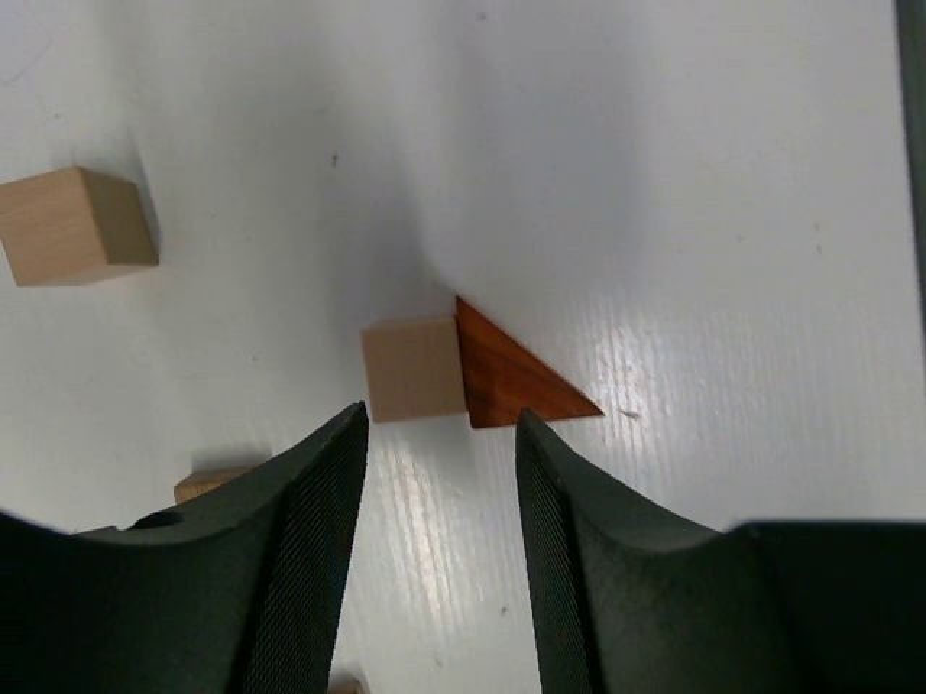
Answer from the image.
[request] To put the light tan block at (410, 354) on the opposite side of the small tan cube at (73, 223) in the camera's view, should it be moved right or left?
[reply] left
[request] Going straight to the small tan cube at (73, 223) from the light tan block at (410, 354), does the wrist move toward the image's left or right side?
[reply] left
